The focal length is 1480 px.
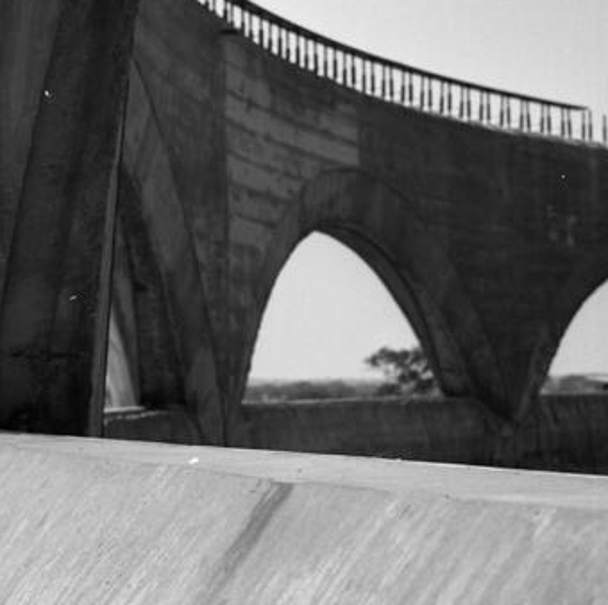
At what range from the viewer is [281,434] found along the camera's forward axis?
11.3 metres

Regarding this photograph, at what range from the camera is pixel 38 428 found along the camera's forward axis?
9.79 ft

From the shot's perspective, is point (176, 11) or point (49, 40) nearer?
point (49, 40)

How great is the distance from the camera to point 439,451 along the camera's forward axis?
48.7ft

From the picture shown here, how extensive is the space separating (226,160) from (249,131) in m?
0.58

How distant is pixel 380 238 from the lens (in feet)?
48.7

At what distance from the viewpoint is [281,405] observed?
37.8 feet

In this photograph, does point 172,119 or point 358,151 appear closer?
point 172,119

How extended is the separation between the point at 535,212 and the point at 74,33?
594 inches

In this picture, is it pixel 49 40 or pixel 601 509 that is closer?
pixel 601 509

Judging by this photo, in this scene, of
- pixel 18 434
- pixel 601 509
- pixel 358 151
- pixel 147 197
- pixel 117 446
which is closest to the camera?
pixel 601 509

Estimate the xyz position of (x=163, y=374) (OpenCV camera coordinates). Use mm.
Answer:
(-929, 479, 9755)

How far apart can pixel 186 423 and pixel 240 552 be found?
8.32 metres

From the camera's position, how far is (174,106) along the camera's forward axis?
9622mm

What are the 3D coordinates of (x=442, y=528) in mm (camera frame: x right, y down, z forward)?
(103, 168, 1107)

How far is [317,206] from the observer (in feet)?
42.9

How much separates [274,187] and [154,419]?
333cm

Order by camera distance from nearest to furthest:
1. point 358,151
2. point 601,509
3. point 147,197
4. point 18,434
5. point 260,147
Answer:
point 601,509
point 18,434
point 147,197
point 260,147
point 358,151

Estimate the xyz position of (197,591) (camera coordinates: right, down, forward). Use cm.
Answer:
(-10, 26, 134)

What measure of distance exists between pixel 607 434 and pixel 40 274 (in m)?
16.0

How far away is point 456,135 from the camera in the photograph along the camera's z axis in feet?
52.1

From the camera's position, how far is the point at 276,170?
1190cm

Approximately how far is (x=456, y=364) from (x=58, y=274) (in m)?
13.5
